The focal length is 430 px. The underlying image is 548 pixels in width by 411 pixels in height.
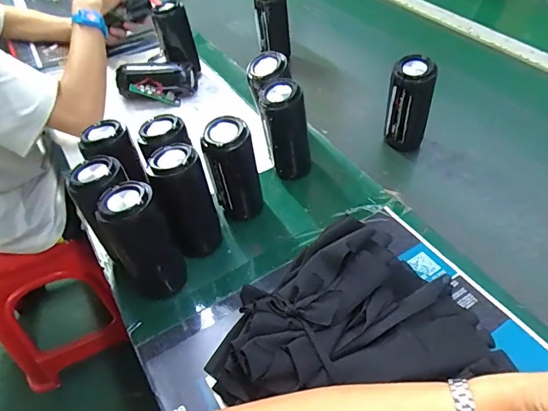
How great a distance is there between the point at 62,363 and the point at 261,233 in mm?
791

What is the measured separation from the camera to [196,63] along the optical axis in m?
0.800

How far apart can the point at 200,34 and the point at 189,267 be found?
0.547 meters

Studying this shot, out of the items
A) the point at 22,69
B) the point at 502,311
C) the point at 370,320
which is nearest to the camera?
the point at 370,320

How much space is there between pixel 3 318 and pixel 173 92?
0.635 metres

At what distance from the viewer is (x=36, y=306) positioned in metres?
1.241

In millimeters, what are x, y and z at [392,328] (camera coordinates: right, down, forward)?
(111, 115, 405)

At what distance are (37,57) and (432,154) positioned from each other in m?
0.767

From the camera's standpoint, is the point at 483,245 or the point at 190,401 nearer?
the point at 190,401

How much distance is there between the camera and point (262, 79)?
1.976 ft

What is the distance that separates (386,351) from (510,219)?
12.61 inches

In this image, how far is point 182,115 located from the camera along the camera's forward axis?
76.4cm

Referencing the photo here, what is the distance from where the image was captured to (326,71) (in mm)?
845

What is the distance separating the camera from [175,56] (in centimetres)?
77.2

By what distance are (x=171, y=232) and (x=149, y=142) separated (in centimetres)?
10.8

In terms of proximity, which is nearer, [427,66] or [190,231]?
[190,231]

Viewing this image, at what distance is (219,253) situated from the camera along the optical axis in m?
0.562

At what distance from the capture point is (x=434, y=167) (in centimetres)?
67.0

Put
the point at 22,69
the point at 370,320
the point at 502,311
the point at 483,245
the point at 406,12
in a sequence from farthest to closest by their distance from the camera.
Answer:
1. the point at 406,12
2. the point at 22,69
3. the point at 483,245
4. the point at 502,311
5. the point at 370,320

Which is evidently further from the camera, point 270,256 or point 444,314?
point 270,256

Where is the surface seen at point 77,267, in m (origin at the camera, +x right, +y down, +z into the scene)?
(-0.429, 0.134, 0.940)

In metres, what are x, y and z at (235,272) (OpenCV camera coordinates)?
(-0.048, 0.084, 0.545)

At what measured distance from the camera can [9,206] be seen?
79.8 cm
